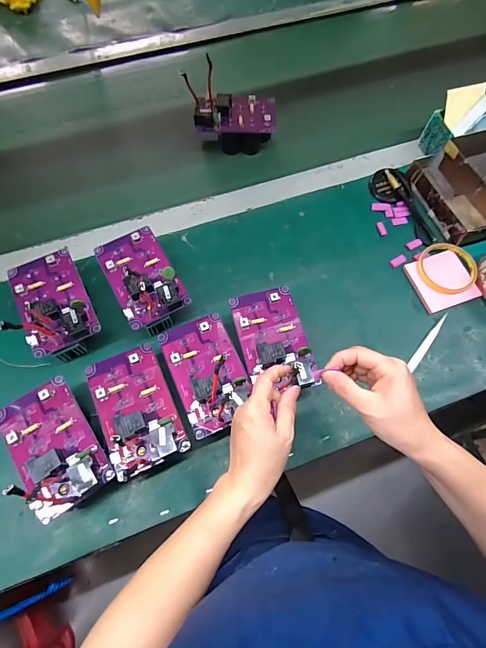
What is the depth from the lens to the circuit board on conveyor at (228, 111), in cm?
63.1
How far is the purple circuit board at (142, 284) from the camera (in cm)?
51.4
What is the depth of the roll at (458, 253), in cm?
56.4
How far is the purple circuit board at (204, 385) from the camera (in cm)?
44.0
